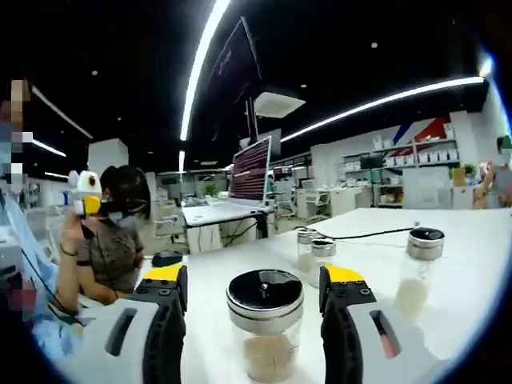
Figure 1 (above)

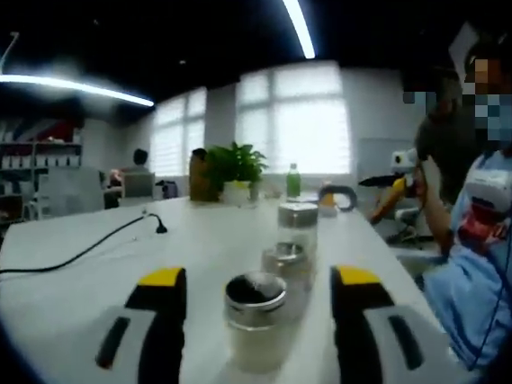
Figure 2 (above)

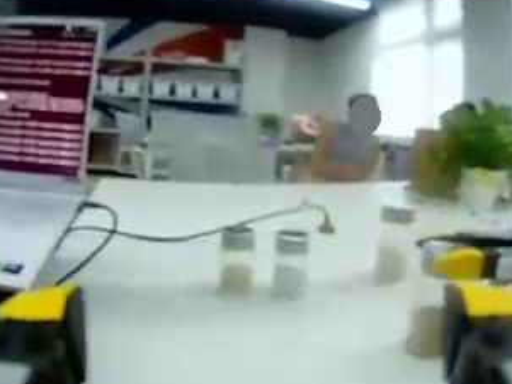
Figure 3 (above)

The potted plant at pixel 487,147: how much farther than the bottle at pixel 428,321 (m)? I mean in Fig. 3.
Roughly 0.63 m.
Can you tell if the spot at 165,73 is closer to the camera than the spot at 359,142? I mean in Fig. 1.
Yep.
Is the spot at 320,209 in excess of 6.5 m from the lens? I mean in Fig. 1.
Nope.
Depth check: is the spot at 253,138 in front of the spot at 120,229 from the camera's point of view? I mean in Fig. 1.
Nope.
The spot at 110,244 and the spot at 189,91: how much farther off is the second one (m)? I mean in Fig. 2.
2.96 m farther.
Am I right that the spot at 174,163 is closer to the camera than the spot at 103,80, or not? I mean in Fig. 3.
Yep.
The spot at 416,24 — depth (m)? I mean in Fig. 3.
Close to 3.42 m.
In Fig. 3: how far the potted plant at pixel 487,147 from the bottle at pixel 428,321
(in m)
Straight line: 0.89 m.
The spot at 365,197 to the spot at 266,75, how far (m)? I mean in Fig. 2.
2.39 m
